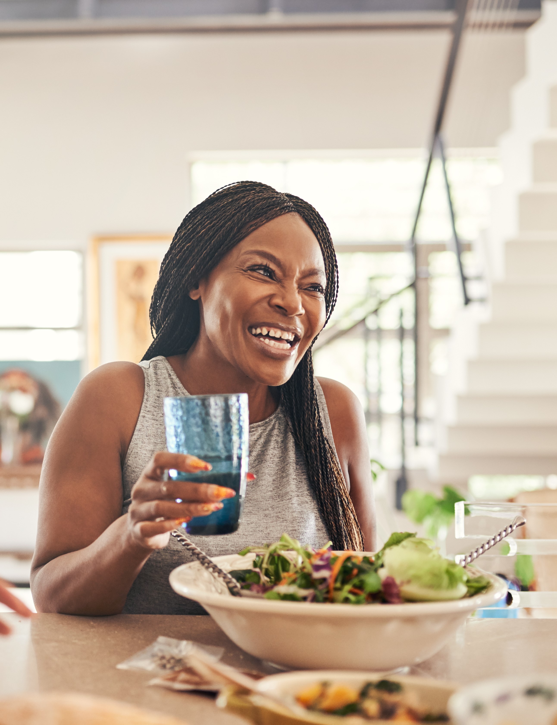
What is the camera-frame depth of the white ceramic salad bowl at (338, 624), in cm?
67.8
